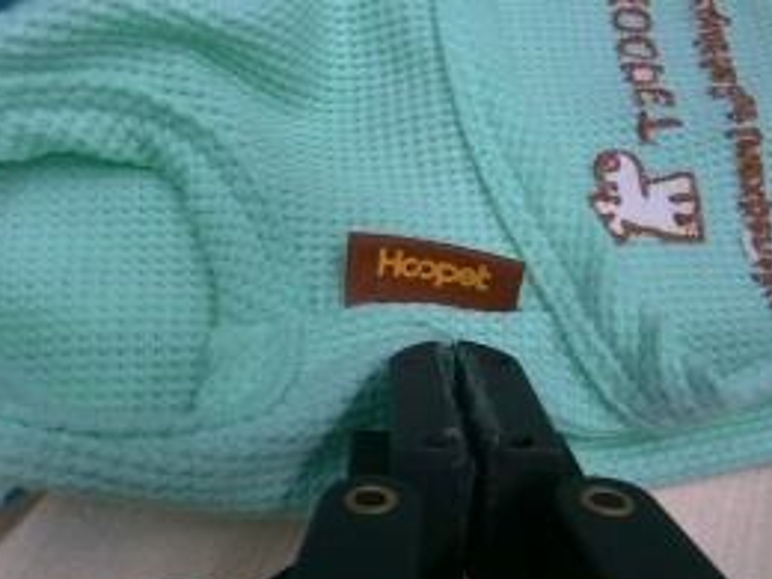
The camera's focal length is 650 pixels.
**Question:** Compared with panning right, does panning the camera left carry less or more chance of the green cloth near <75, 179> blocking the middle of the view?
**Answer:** More.

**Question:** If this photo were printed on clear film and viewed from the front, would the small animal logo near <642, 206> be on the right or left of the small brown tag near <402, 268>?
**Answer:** Right.

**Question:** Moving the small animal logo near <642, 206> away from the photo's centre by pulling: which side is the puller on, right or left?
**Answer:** Right.

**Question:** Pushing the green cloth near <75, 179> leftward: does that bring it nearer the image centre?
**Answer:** No.

